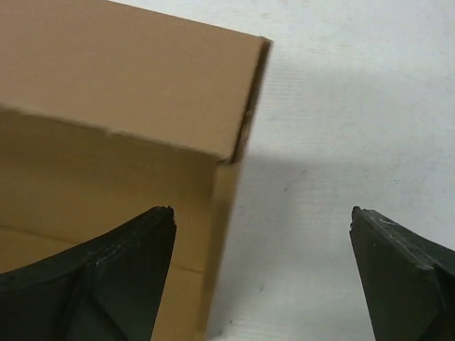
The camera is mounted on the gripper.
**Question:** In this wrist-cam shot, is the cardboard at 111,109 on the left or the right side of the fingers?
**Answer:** left

